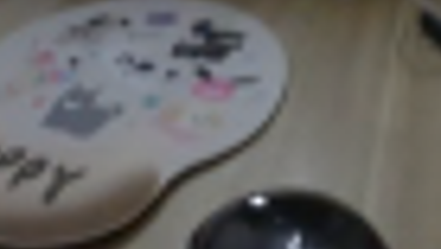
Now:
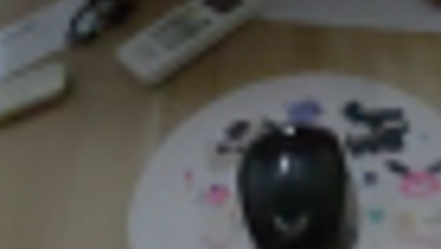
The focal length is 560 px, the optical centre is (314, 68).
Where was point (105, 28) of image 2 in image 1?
out of view
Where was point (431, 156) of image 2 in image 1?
[242, 71]
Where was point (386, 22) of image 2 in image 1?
out of view
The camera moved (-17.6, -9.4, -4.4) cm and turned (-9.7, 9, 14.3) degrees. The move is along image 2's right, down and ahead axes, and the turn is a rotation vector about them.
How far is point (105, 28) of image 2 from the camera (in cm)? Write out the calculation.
Same point in image 1: out of view, so can't triangulate
Depth by eye ≈ 51.4 cm
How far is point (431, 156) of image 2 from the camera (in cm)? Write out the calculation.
Same point in image 1: (242, 71)
Lens distortion: small
Without the rotation = (242, 71) rotated by (9.7, -9, -14.3) degrees = (140, 5)
Parallax in x = 140 - 431 = -291 px
Pixels from centre = 140 - 314 = -174 px
Depth = (focal length · move right - pixels from centre · move ahead) / parallax = (560 · (-17.6) - (-174) · (-4.4)) / (-291) = (-9856 - 765.6) / (-291) = -10621.6 / (-291) = 36.5 cm
